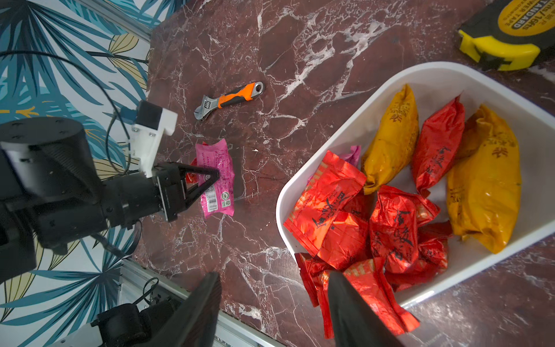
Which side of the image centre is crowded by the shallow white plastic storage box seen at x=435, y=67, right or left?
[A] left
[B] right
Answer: [B]
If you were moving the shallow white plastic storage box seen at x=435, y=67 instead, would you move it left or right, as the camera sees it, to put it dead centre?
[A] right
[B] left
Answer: [B]
